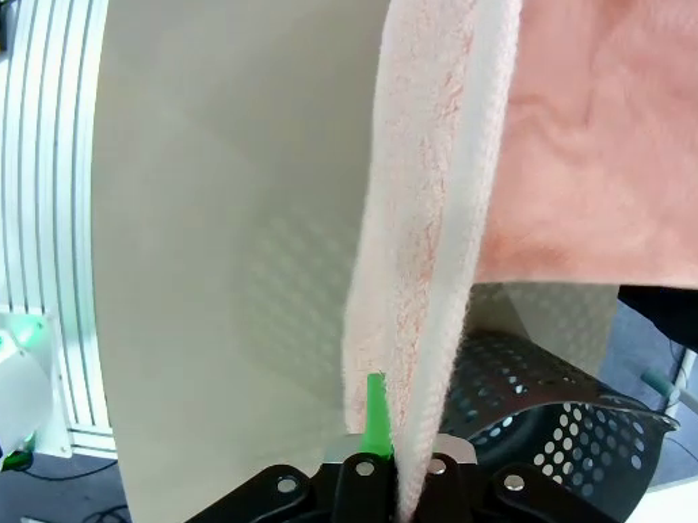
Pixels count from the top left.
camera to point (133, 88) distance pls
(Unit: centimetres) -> 42.9 centimetres.
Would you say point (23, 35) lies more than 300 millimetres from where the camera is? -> Yes.
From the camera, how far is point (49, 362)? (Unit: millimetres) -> 617 millimetres.
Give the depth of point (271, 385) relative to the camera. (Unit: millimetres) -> 518 millimetres.
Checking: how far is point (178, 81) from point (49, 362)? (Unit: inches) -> 18.0 inches.
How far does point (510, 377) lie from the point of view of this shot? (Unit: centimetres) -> 38.0 centimetres.
